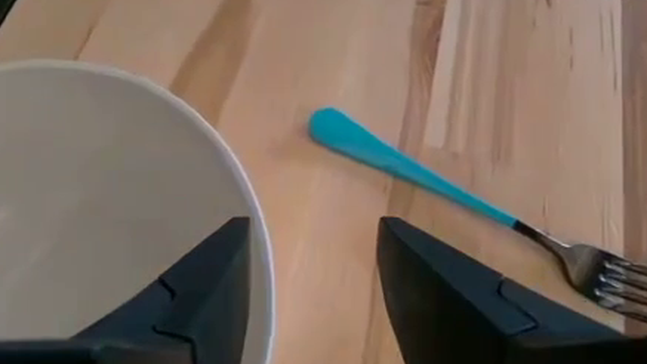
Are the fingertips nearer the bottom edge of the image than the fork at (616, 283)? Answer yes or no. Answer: No.
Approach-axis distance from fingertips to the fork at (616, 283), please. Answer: 6.6 cm in the pointing direction.
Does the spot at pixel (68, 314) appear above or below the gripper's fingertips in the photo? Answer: In the photo, the spot at pixel (68, 314) is below the gripper's fingertips.
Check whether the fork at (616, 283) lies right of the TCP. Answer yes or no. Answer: Yes.
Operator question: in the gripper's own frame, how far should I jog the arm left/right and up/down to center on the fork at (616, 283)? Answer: It's 12.8 cm to the right and 6.1 cm down.
